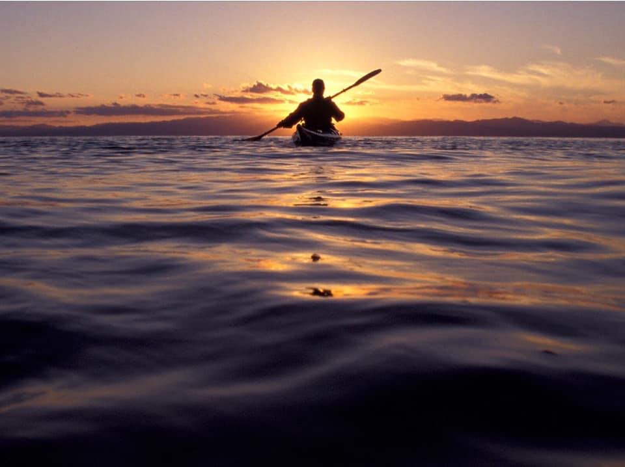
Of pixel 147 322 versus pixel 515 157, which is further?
pixel 515 157

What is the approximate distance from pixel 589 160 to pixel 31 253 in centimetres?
1509

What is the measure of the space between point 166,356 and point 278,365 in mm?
418

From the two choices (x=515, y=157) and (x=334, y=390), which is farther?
(x=515, y=157)

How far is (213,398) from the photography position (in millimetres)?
1651

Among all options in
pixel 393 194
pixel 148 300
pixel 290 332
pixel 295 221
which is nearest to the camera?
pixel 290 332

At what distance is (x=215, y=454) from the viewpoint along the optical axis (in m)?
1.36

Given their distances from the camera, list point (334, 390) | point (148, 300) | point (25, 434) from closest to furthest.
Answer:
point (25, 434) < point (334, 390) < point (148, 300)

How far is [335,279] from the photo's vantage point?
3098mm

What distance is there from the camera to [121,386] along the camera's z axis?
5.73ft

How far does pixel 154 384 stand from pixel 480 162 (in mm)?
12767

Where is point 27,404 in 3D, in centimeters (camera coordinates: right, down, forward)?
(-83, 50, 161)

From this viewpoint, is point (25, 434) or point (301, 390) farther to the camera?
point (301, 390)

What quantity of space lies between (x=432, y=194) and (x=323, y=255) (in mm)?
3714

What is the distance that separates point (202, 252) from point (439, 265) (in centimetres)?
158

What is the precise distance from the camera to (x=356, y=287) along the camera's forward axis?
293 cm

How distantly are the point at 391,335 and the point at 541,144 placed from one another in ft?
109

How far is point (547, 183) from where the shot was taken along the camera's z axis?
8672 millimetres

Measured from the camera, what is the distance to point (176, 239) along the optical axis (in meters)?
4.23

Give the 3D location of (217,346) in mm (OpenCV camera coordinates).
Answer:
(-359, 428, 2092)

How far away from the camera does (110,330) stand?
225 cm

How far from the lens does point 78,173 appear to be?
9.91 meters

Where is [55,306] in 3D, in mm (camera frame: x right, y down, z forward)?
(-1179, 336, 2551)
